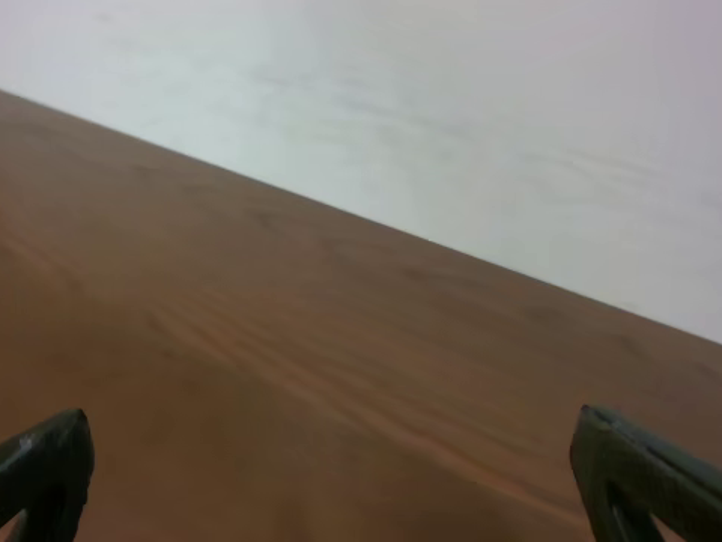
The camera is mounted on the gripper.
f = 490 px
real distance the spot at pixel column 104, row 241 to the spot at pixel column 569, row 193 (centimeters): 50.2
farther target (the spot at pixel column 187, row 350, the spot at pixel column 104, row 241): spot at pixel column 104, row 241
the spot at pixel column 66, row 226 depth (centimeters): 47.8
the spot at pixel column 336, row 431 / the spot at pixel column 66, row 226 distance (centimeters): 35.6
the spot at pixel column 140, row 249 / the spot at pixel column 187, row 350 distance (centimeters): 16.2
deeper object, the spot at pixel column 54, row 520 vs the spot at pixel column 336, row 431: spot at pixel column 336, row 431
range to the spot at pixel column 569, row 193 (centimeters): 56.4
